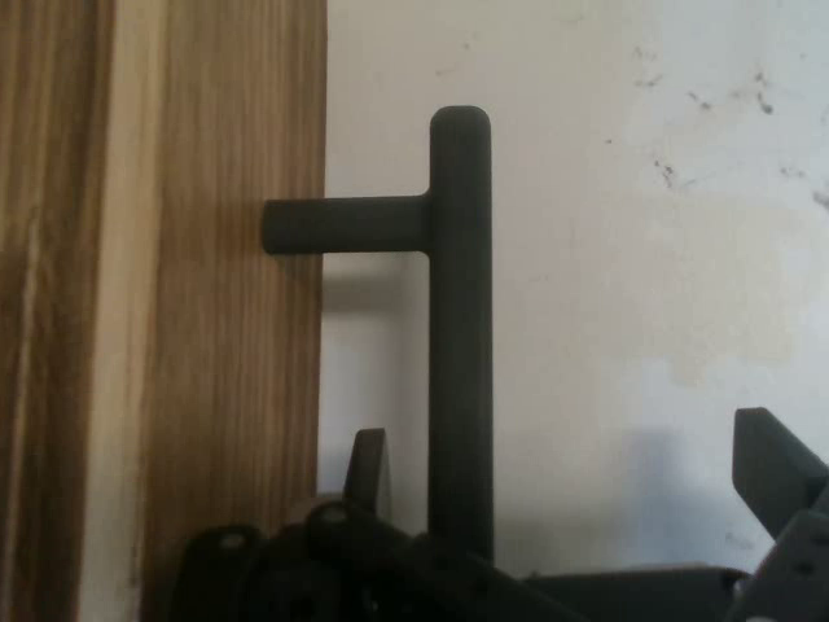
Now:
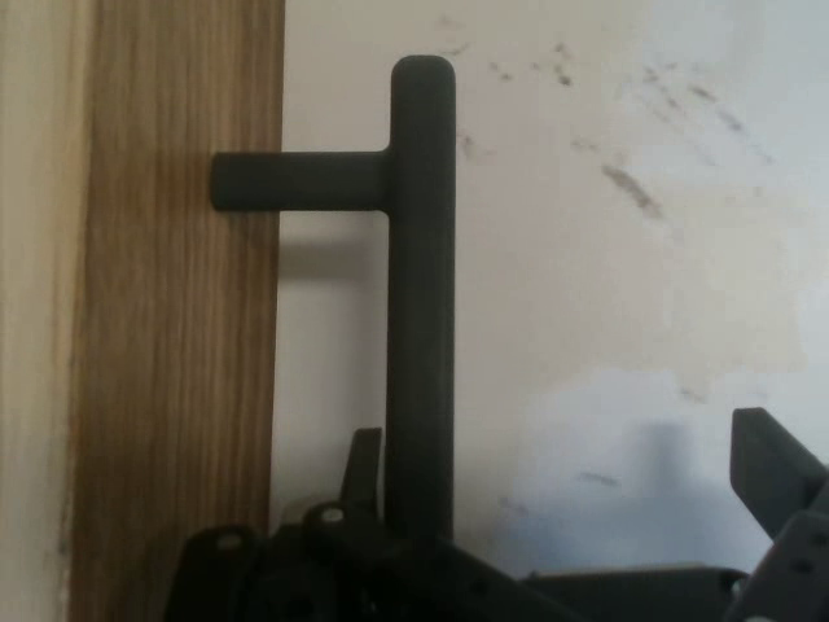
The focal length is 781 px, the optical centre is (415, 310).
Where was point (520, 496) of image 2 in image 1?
[743, 529]
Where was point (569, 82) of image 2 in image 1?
[775, 110]
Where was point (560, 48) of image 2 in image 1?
[763, 77]
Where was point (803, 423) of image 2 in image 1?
out of view
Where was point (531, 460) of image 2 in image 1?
hidden
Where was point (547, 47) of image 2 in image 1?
[750, 76]
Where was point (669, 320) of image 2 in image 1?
out of view
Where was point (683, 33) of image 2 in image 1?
out of view
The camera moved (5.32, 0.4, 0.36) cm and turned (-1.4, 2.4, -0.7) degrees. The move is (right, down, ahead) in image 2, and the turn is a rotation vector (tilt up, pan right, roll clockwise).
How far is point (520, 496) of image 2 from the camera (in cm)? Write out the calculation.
Match in image 1: (743, 529)
Lens distortion: small
Without the rotation = (743, 529) rotated by (1.4, -2.4, 0.7) degrees = (701, 509)
Parallax in x = 701 − 520 = 181 px
Pixels from centre = 701 − 415 = 286 px
Depth = (focal length × move right − pixels from centre × move ahead) / parallax = (781 × 5.32 − 286 × 0.36) / 181 = (4154.92 − 102.96) / 181 = 4051.96 / 181 = 22.4 cm
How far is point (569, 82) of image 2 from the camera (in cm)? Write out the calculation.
Match in image 1: (775, 110)
Lens distortion: small
Without the rotation = (775, 110) rotated by (1.4, -2.4, 0.7) degrees = (741, 98)
Parallax in x = 741 − 569 = 172 px
Pixels from centre = 741 − 415 = 326 px
Depth = (focal length × move right − pixels from centre × move ahead) / parallax = (781 × 5.32 − 326 × 0.36) / 172 = (4154.92 − 117.36) / 172 = 4037.56 / 172 = 23.5 cm
